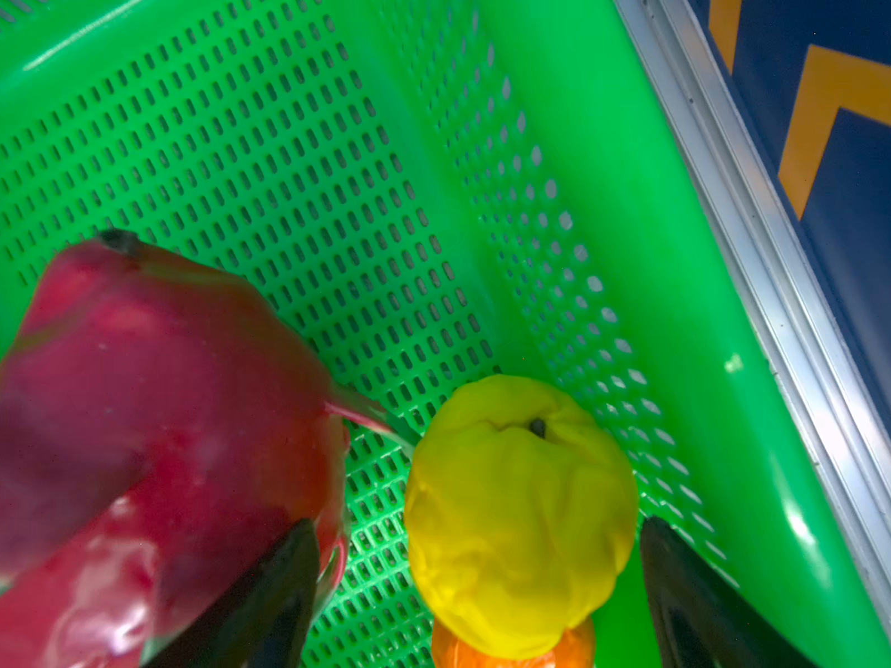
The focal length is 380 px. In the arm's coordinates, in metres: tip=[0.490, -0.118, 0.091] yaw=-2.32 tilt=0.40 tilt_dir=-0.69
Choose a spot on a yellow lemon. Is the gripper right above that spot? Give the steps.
Yellow lemon: pixel (517, 508)
Where the gripper would land: (481, 537)
Error right in the image ≈ 0.009 m
Error up in the image ≈ 0.010 m
Image right, in the arm's axes = (cos(yaw), sin(yaw)) = (cos(-2.32), sin(-2.32)) = (-0.681, -0.732)
Image up, in the arm's axes = (-sin(yaw), cos(yaw)) = (0.732, -0.681)
Move = error right * image right + error up * image up = 0.009 * (-0.681, -0.732) + 0.010 * (0.732, -0.681) = (0.001, -0.013) m
Target = tip + move = (0.490, -0.118) + (0.001, -0.013) = (0.491, -0.131) m
Length of the move = sqrt(0.001^2 + (-0.013)^2) = 0.013 m
Lined up (within 0.02 m)? 0.013 < 0.02, so yes
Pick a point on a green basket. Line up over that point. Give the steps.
Green basket: pixel (366, 173)
Where the gripper would land: (481, 537)
Error right in the image ≈ -0.050 m
Error up in the image ≈ 0.105 m
Image right, in the arm's axes = (cos(yaw), sin(yaw)) = (cos(-2.32), sin(-2.32)) = (-0.681, -0.732)
Image up, in the arm's axes = (-sin(yaw), cos(yaw)) = (0.732, -0.681)
Move = error right * image right + error up * image up = -0.050 * (-0.681, -0.732) + 0.105 * (0.732, -0.681) = (0.111, -0.035) m
Target = tip + move = (0.490, -0.118) + (0.111, -0.035) = (0.601, -0.153) m
Length of the move = sqrt(0.111^2 + (-0.035)^2) = 0.116 m
Lined up before the move (within 0.02 m)? 0.116 >= 0.02, so no
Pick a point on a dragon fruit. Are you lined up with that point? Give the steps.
Dragon fruit: pixel (134, 405)
Where the gripper would land: (481, 537)
Error right in the image ≈ -0.067 m
Error up in the image ≈ 0.036 m
Image right, in the arm's axes = (cos(yaw), sin(yaw)) = (cos(-2.32), sin(-2.32)) = (-0.681, -0.732)
Image up, in the arm's axes = (-sin(yaw), cos(yaw)) = (0.732, -0.681)
Move = error right * image right + error up * image up = -0.067 * (-0.681, -0.732) + 0.036 * (0.732, -0.681) = (0.072, 0.025) m
Target = tip + move = (0.490, -0.118) + (0.072, 0.025) = (0.562, -0.093) m
Length of the move = sqrt(0.072^2 + 0.025^2) = 0.076 m
Lined up (within 0.02 m)? 0.076 >= 0.02, so no
